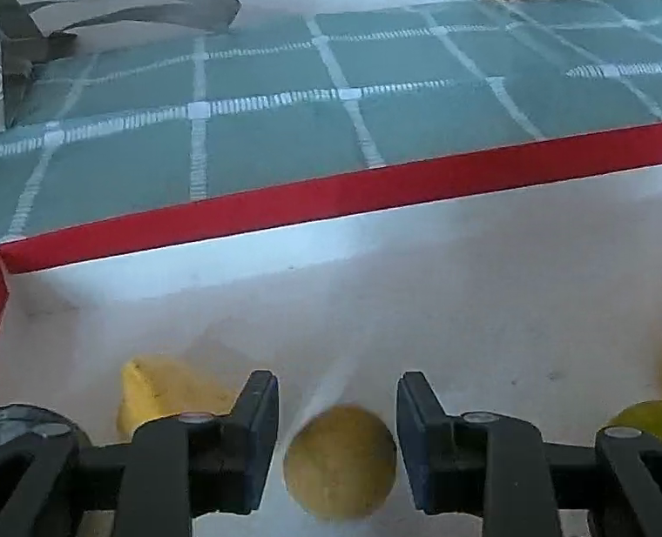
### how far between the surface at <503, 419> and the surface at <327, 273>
152 millimetres

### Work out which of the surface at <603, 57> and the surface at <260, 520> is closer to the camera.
The surface at <260, 520>

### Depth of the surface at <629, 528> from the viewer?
72 millimetres

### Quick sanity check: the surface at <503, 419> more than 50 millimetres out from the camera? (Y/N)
Y

